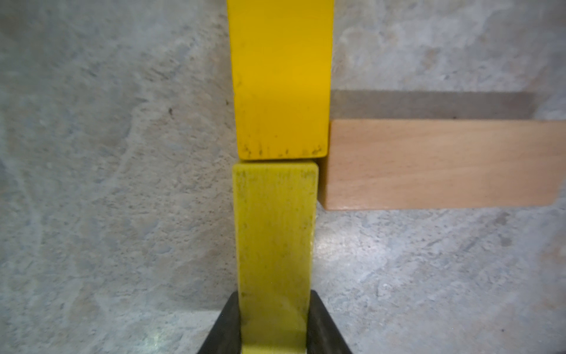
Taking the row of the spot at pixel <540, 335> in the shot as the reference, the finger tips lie above it.
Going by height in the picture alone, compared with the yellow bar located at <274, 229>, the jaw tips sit lower.
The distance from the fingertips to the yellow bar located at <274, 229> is 4.6 cm.
